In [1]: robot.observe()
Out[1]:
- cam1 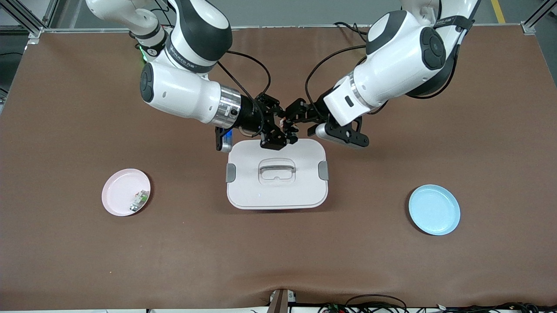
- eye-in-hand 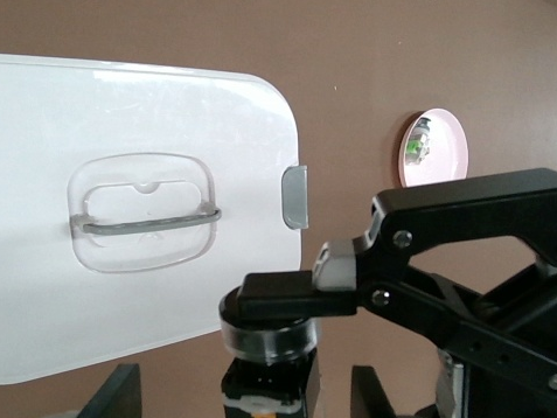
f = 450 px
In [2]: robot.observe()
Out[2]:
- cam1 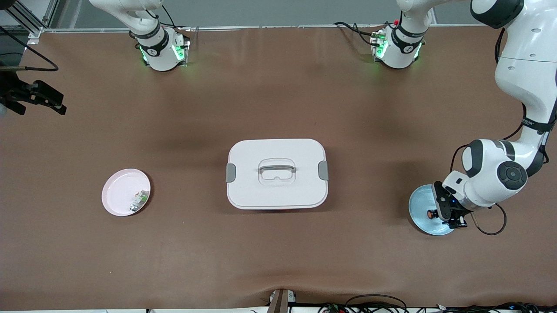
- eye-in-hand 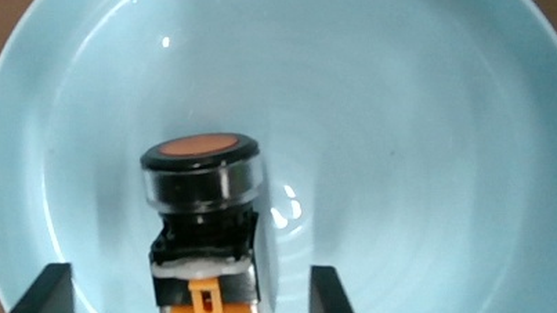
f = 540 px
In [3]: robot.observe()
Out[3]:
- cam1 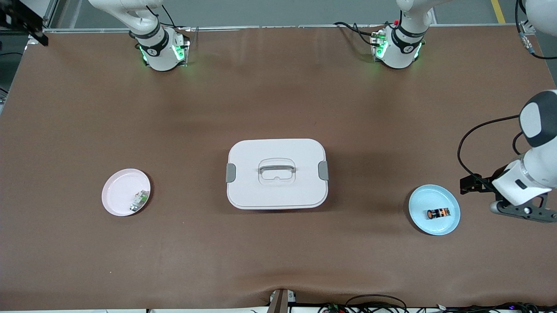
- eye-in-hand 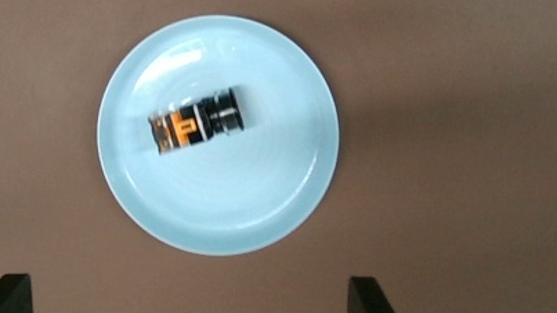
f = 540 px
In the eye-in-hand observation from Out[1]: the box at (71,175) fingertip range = 247 millimetres
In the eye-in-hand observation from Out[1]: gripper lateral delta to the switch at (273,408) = right: 10 millimetres
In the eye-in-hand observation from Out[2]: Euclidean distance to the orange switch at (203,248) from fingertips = 34 millimetres
